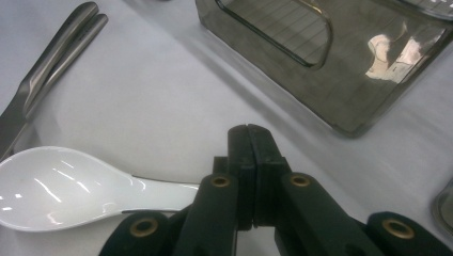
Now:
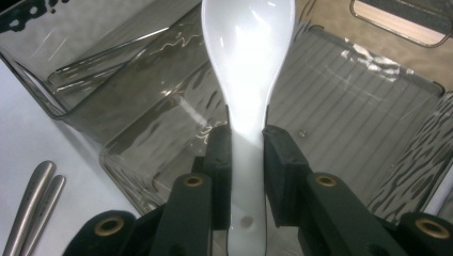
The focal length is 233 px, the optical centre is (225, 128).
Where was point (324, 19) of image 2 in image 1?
out of view
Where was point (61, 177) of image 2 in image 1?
[104, 15]
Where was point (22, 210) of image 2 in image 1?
[63, 34]
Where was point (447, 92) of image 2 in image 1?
out of view
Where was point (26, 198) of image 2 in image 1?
[67, 26]
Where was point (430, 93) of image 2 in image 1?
out of view
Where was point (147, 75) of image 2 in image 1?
out of view
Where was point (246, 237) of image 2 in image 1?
out of view
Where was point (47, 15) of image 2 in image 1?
out of view
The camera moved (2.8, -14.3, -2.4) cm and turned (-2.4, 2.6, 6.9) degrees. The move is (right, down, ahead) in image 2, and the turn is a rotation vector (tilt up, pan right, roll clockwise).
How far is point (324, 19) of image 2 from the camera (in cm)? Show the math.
Match in image 1: out of view, so can't triangulate
Depth by eye ≈ 25.7 cm
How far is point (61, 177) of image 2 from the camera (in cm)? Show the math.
Match in image 1: (104, 15)
Lens distortion: small
Without the rotation = (104, 15) rotated by (2.4, -2.6, -6.9) degrees = (73, 16)
Parallax in y = 16 − 177 = -161 px
Pixels from centre = 16 − 128 = -112 px
Depth = (focal length × move down − pixels from centre × move ahead) / parallax = (233 × (-14.3) − (-112) × (-2.4)) / (-161) = (-3331.9 − 268.8) / (-161) = -3600.7 / (-161) = 22.4 cm
